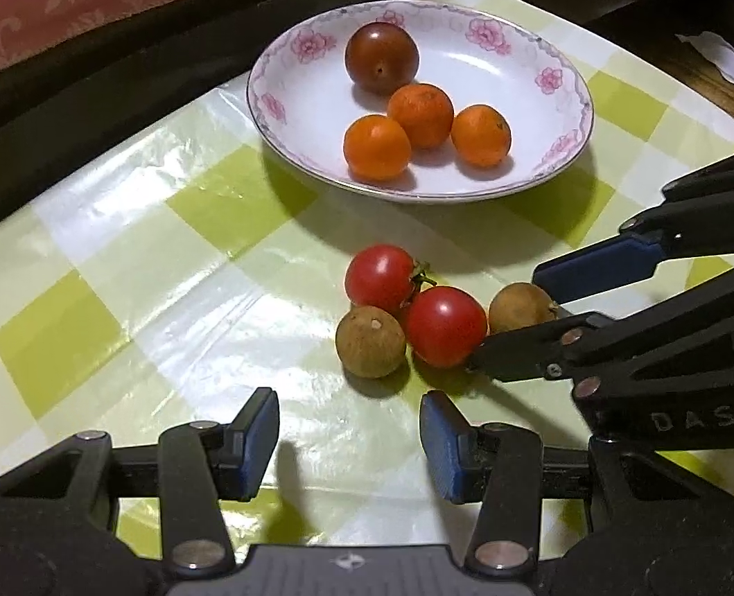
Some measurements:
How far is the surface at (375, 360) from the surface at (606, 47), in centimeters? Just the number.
32
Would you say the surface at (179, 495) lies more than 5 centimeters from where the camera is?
yes
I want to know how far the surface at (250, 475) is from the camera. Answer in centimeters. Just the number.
11
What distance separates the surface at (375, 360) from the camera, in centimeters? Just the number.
18
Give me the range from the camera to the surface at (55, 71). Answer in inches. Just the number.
9
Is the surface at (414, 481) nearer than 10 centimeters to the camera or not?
no
